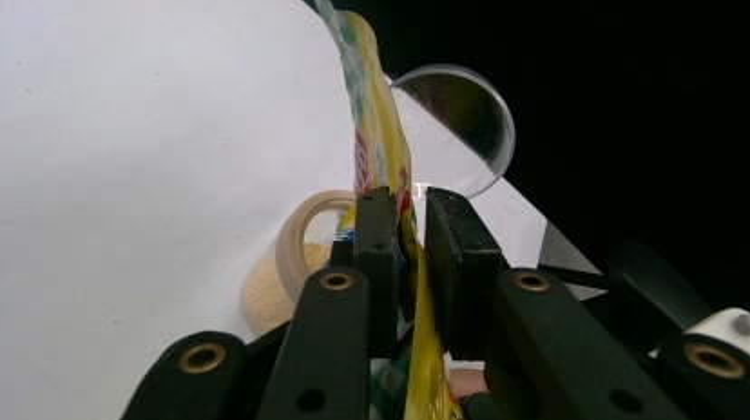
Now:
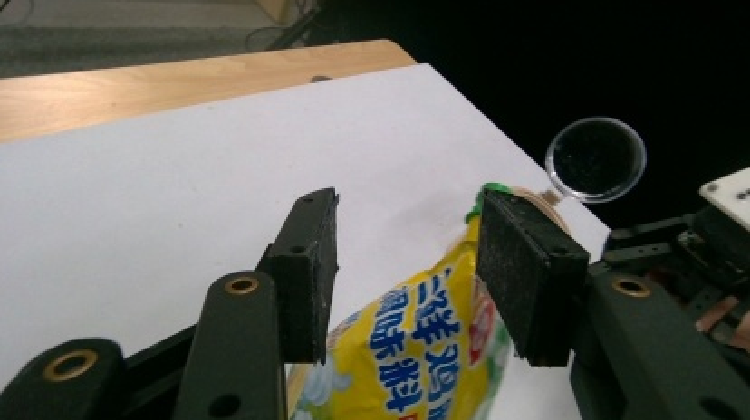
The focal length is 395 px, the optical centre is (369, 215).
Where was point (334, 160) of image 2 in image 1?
[13, 165]
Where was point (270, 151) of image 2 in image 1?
out of view
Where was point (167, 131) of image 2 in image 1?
out of view
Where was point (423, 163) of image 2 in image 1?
[211, 130]
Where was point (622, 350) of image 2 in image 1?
on the gripper
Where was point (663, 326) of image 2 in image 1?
on the gripper
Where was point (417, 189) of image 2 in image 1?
[197, 182]
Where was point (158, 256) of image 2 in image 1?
out of view
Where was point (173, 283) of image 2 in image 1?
out of view
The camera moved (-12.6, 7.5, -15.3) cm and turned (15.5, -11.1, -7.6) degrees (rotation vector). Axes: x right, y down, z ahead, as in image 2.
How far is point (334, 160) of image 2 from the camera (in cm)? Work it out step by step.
Match in image 1: (13, 165)
Lens distortion: small
With the camera's turn undone = (13, 165) rotated by (-15.5, 11.1, 7.6) degrees = (137, 236)
Shift in x = 137 - 334 = -197 px
Pixels from centre = 137 - 369 = -232 px
Depth = (focal length × move right - pixels from centre × move ahead) / shift = (395 × (-12.6) - (-232) × (-15.3)) / (-197) = (-4977 - 3549.6) / (-197) = -8526.6 / (-197) = 43.3 cm
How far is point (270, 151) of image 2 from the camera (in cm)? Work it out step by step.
Match in image 1: out of view, so can't triangulate
Estimated depth ≈ 39.4 cm
